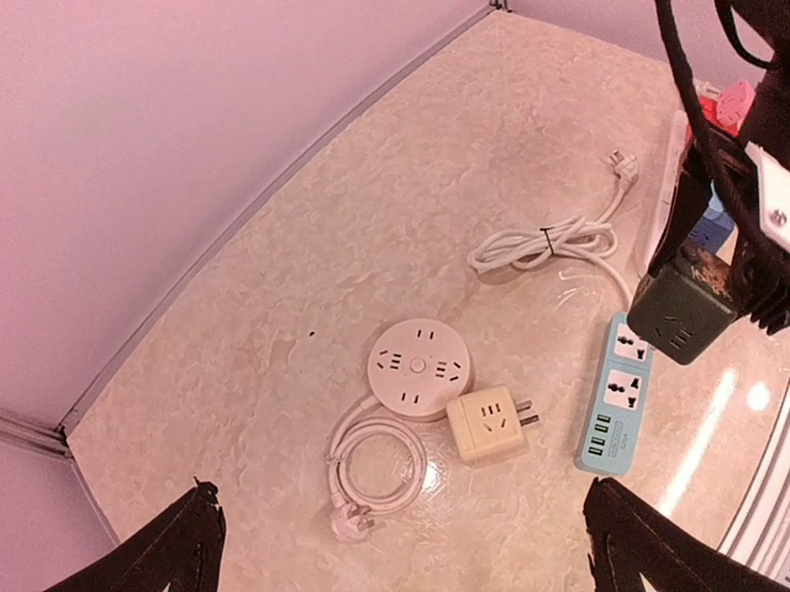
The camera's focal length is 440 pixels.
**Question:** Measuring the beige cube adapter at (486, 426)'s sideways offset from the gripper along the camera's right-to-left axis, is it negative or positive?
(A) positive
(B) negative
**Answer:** B

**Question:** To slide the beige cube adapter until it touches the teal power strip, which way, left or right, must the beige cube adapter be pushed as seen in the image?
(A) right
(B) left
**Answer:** A

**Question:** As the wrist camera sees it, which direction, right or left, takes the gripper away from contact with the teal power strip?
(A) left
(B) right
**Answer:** A

